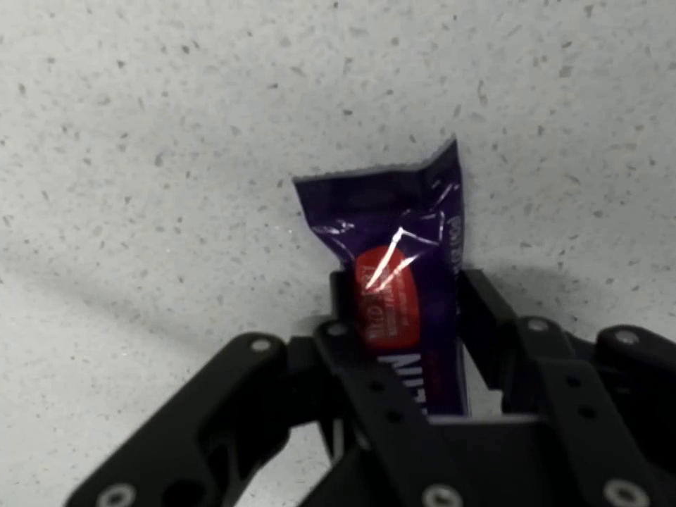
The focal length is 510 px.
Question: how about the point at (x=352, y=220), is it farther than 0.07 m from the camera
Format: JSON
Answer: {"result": true}

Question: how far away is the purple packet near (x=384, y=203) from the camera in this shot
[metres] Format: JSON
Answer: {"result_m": 0.15}

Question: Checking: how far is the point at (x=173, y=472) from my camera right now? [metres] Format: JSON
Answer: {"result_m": 0.08}

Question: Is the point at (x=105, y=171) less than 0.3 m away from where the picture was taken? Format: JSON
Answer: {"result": true}

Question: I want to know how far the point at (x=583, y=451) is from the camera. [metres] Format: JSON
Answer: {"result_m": 0.08}

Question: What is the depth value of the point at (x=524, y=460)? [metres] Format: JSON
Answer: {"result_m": 0.09}

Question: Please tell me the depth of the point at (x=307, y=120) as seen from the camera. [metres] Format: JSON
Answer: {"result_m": 0.16}

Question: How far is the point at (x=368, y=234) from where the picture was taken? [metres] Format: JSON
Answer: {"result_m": 0.15}

